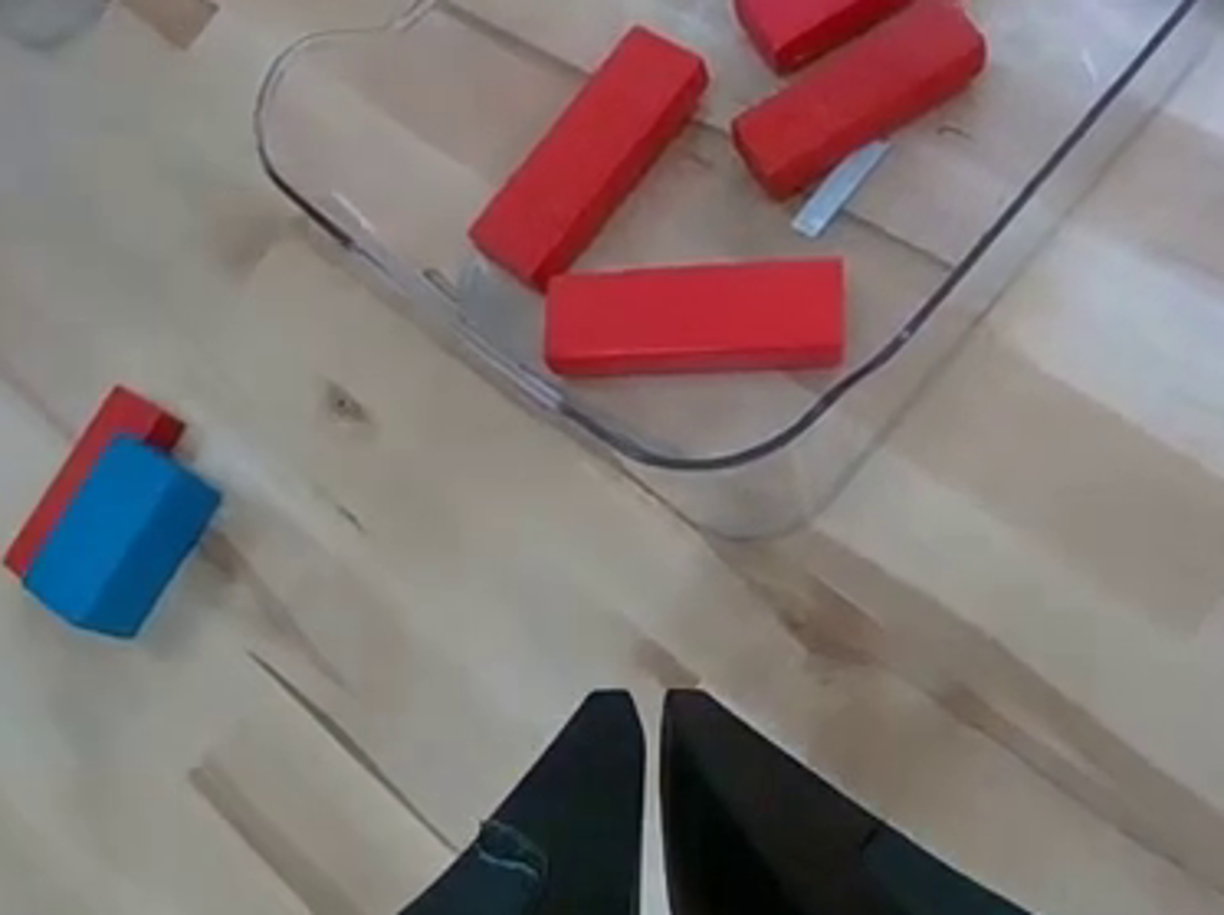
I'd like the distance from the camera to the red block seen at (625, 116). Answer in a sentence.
The distance from the camera to the red block seen at (625, 116) is 341 mm.

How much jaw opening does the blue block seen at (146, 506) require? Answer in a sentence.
The span of the blue block seen at (146, 506) from edge to edge is 38 mm.

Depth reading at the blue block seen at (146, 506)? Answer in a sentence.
The blue block seen at (146, 506) appears at a camera distance of 343 mm.

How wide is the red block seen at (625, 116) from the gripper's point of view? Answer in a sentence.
The real-world width of the red block seen at (625, 116) is close to 33 mm.

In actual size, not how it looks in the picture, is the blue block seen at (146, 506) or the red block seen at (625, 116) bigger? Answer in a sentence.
Looking at the blue block seen at (146, 506) and the red block seen at (625, 116), the one that is larger in reality is the red block.

